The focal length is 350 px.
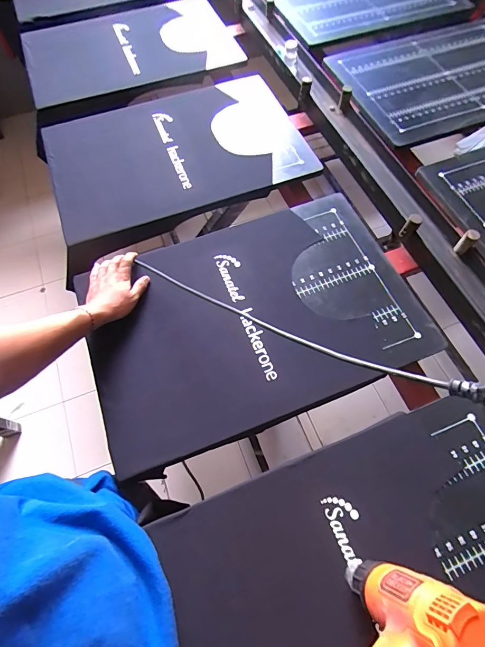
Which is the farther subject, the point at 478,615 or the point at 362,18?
the point at 362,18

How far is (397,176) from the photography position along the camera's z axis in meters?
0.800

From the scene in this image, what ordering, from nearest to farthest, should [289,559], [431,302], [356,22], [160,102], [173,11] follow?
1. [289,559]
2. [160,102]
3. [356,22]
4. [173,11]
5. [431,302]

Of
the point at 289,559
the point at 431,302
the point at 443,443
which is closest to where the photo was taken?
the point at 289,559

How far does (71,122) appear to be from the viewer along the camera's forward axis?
0.935 m

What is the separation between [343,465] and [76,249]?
2.242 ft

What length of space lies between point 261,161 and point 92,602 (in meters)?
0.846

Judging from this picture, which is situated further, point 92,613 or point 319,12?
point 319,12

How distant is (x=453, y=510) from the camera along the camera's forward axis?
0.512m

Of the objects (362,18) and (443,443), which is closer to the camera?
(443,443)

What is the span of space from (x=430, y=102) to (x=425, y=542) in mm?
1036

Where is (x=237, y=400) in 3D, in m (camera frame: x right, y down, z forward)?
(-0.008, 0.130, 0.588)

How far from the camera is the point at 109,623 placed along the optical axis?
0.303 metres

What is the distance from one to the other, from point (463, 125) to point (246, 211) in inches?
24.56

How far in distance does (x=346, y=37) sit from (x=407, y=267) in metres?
0.860

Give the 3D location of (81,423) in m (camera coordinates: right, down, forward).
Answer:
(-0.720, 0.448, 1.563)

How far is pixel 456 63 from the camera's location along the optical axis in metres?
1.024

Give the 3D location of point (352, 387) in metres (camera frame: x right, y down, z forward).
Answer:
(0.185, 0.107, 0.586)

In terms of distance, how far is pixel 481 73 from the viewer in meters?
0.994

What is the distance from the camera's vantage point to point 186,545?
0.499 meters

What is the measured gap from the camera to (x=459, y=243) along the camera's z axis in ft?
2.265

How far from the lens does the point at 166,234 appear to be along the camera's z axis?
0.840m

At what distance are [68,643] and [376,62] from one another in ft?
4.503
